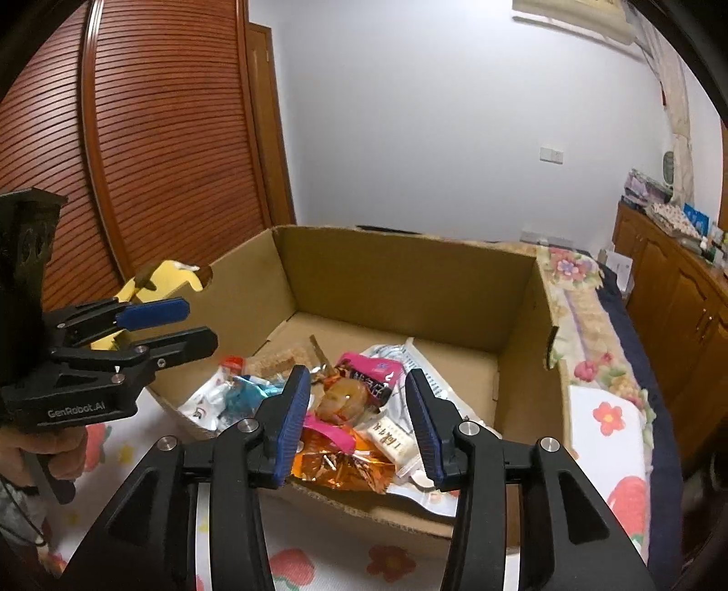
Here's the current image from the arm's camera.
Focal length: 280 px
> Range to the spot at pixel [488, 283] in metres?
0.248
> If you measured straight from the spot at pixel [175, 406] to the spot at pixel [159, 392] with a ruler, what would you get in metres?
0.026
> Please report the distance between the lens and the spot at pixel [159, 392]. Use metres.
0.200
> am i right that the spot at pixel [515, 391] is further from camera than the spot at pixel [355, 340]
No
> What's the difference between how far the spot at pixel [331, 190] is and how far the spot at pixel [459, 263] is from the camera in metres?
1.799
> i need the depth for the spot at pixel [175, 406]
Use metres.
0.217
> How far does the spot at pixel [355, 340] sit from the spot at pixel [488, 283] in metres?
0.164
